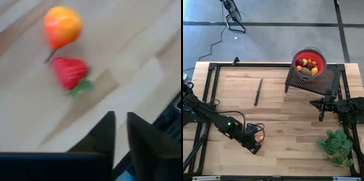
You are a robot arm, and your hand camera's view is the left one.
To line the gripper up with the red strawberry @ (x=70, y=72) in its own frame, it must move 0.9 inches up.
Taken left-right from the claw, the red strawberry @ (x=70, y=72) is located 1.6 inches to the left.
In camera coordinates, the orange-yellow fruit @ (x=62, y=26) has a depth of 5.2 inches.
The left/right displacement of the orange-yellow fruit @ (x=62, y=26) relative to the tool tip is 1.8 inches to the left.
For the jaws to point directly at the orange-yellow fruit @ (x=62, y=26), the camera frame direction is up.
